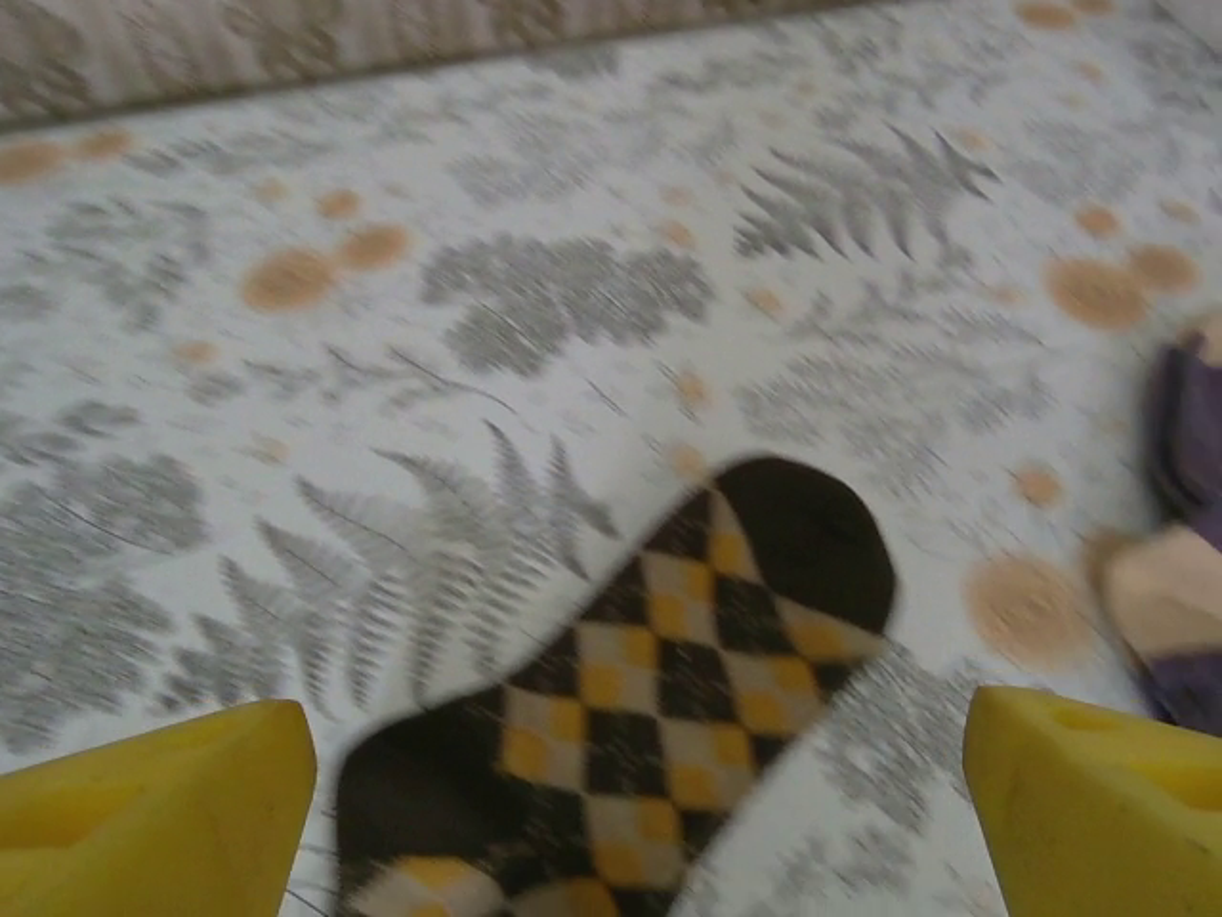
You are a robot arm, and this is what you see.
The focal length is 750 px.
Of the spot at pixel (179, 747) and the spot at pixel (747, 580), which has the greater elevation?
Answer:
spot at pixel (179, 747)
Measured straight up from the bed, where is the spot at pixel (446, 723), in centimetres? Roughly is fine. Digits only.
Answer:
2
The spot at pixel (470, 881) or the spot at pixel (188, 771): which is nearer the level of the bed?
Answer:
spot at pixel (470, 881)
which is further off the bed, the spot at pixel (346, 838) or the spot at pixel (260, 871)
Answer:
spot at pixel (260, 871)
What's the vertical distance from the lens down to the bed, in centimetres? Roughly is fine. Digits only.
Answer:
23
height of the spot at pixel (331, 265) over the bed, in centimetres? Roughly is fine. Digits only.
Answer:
0
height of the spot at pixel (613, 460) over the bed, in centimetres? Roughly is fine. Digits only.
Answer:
0
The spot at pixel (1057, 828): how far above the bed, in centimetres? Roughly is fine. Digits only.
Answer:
15
